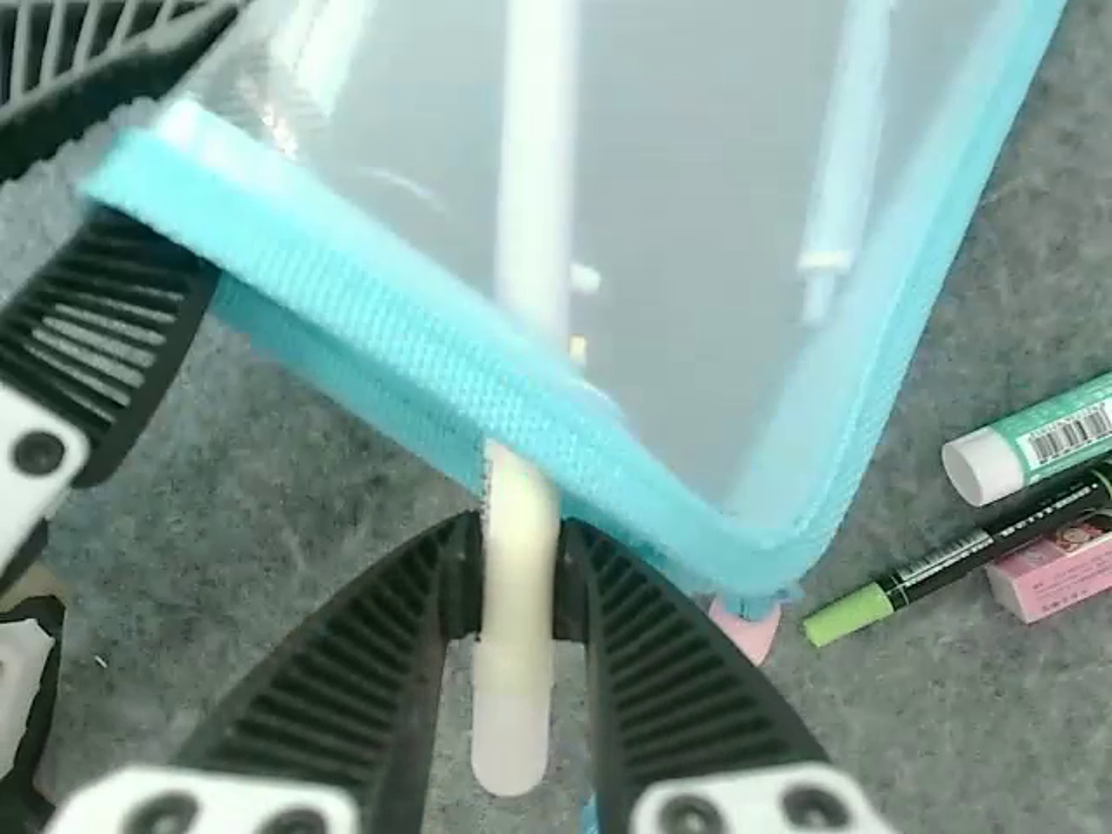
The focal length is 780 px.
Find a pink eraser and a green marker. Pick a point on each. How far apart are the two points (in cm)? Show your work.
Pink eraser: at (1064, 569), depth ≈ 23.0 cm
Green marker: at (897, 589), depth ≈ 23.3 cm
Offset in the image plane ≈ 4.8 cm
Depth offset = 23.3 − 23.0 = 0.3 cm
Straight-line distance = √(offset in the image plane² + depth offset²) = √(4.8² + 0.3²) = 4.8 cm
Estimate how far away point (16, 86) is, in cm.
12.1
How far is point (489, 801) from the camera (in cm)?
25.0
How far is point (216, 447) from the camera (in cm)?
22.5
